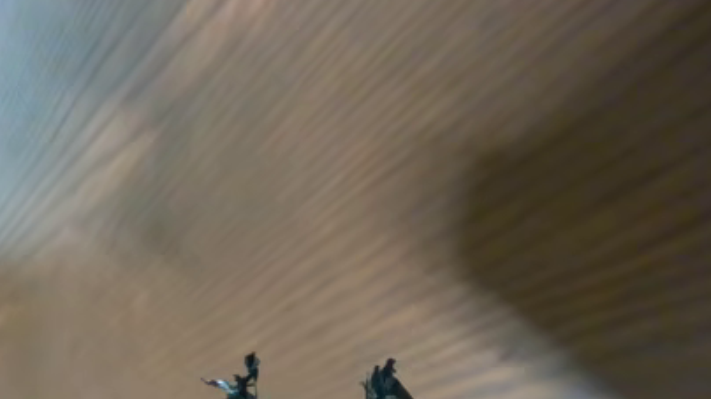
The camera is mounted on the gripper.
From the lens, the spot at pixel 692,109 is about 11 cm away.
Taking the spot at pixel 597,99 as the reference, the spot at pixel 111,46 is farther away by 14 cm.
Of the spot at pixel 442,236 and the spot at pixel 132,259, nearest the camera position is the spot at pixel 442,236.
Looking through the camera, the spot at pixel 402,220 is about 15 cm away.
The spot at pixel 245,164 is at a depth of 19 cm.
